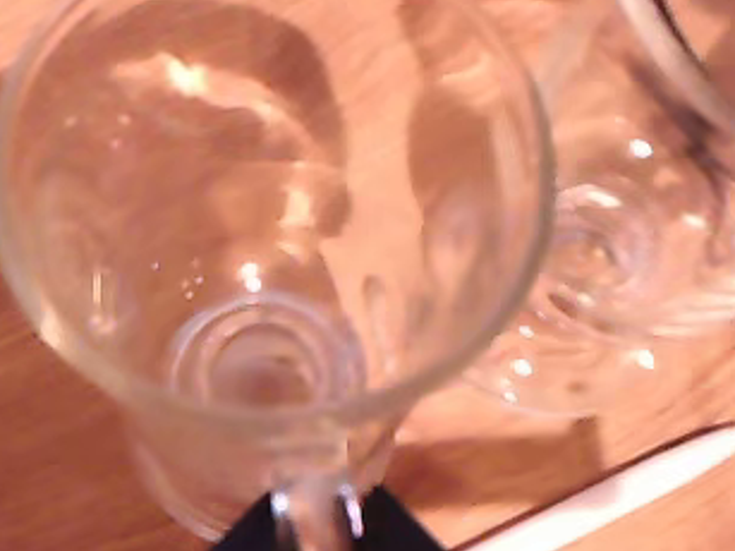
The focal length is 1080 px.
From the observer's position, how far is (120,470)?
0.23m

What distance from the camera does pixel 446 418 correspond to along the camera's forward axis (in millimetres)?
241

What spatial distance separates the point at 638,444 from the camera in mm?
249

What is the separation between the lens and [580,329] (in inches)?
9.54

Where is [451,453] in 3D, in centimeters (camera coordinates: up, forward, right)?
(-4.0, 24.0, 1.8)

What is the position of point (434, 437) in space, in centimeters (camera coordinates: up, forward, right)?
(-3.6, 24.0, 1.5)

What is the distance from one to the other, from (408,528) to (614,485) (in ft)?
0.44

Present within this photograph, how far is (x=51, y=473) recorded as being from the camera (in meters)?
0.22

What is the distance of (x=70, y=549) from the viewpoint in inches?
8.64

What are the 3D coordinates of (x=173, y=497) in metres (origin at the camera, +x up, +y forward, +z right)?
(-0.046, 0.223, -0.040)

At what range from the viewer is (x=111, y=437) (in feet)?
0.74

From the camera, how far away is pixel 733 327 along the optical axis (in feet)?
0.85

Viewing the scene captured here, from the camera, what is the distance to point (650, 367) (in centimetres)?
25.3
